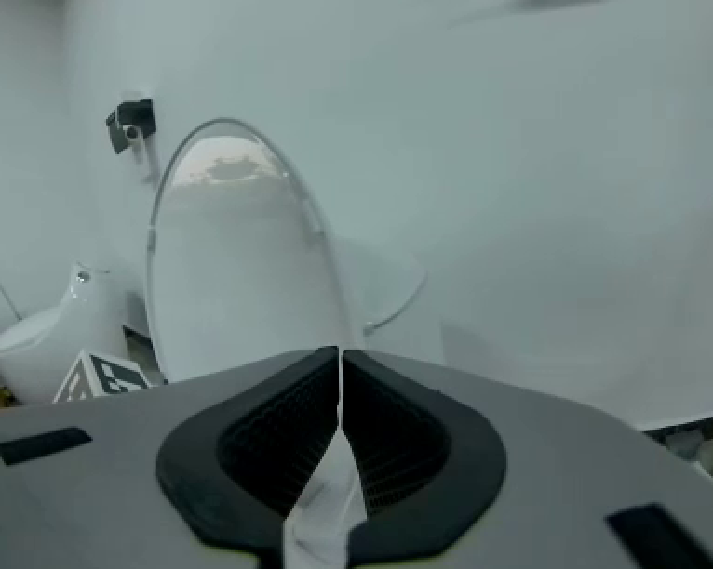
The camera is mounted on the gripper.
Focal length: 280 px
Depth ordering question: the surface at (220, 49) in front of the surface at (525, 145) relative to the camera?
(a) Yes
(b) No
b

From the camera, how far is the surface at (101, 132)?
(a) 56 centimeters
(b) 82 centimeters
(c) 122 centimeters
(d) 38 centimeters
b

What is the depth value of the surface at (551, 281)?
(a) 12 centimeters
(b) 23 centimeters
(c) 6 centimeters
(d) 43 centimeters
d

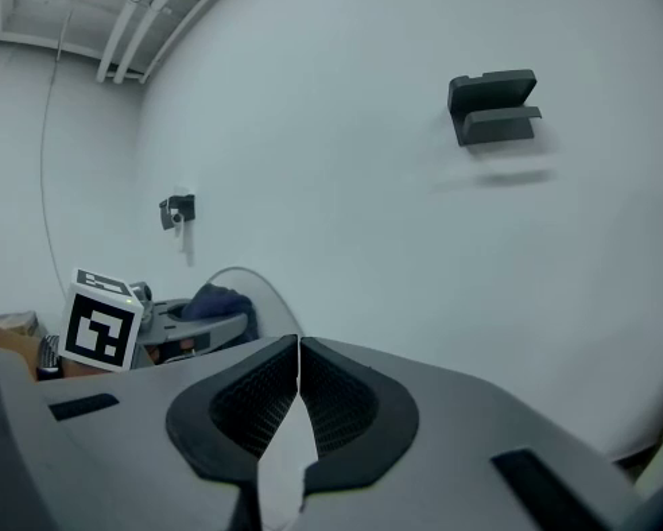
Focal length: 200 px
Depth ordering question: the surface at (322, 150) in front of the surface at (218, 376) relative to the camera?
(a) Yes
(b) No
b

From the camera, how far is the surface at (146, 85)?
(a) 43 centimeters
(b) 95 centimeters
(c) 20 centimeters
b

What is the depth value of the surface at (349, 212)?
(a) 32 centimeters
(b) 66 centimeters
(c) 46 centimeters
c

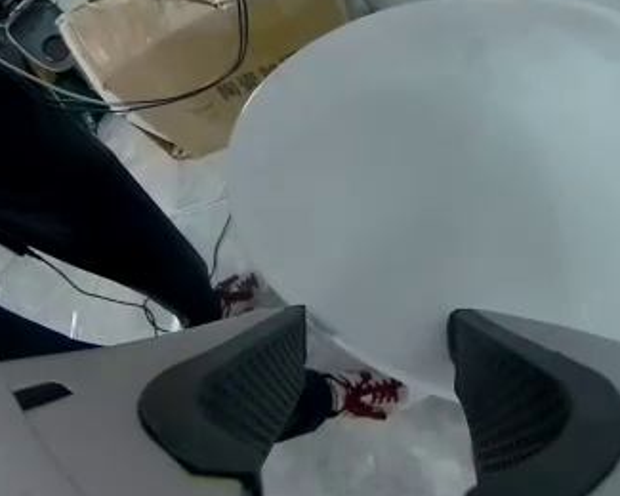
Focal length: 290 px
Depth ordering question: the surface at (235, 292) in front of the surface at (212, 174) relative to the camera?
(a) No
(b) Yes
b

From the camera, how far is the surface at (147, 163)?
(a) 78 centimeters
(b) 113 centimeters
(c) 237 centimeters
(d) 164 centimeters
b

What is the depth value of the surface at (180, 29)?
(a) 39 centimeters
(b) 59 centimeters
b

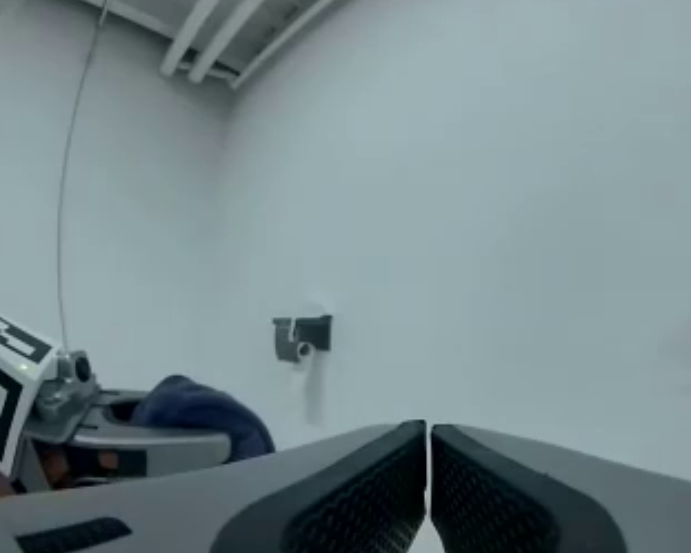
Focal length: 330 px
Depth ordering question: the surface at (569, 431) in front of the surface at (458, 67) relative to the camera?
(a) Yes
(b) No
a

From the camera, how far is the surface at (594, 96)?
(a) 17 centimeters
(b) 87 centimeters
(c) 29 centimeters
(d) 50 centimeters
d

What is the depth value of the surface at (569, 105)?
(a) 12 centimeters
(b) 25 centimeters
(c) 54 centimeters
c

